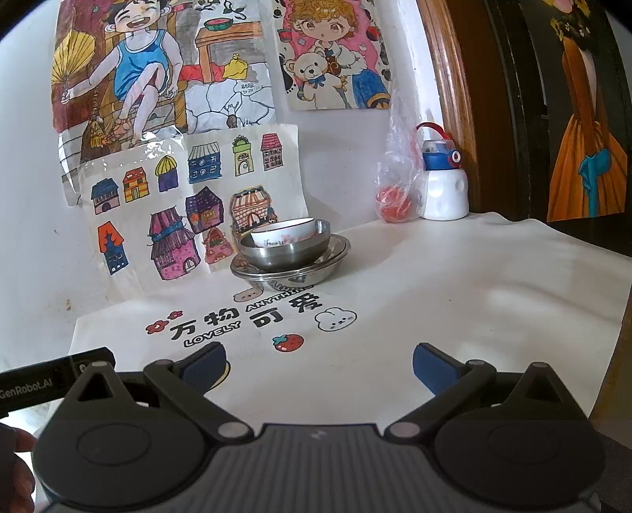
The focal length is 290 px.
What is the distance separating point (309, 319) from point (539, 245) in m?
0.36

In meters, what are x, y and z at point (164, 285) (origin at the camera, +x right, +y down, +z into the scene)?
(-0.256, 0.020, 0.437)

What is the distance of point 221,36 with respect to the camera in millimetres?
354

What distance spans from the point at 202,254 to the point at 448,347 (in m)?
0.39

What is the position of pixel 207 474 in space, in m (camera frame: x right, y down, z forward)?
(-0.020, 0.036, 0.040)

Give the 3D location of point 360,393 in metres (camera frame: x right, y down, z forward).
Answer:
(0.029, 0.085, 0.195)

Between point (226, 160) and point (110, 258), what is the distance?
248 mm

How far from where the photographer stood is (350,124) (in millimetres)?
525

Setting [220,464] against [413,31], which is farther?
[413,31]

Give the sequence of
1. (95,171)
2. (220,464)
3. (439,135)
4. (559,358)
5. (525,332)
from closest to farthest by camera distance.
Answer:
(220,464), (559,358), (525,332), (95,171), (439,135)

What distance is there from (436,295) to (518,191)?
0.60 meters

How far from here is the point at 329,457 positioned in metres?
0.05

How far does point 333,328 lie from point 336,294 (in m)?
0.07

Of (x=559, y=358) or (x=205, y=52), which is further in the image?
(x=205, y=52)

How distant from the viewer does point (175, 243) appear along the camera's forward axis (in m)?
0.43

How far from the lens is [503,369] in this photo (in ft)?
0.59

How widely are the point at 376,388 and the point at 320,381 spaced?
4.4cm

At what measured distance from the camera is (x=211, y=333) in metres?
0.30

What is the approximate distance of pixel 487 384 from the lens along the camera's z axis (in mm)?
72

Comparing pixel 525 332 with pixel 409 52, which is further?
pixel 409 52

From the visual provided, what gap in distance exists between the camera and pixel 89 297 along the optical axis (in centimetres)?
37.3

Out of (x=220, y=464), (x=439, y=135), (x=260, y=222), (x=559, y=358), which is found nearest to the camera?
(x=220, y=464)

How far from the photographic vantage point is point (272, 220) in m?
0.50
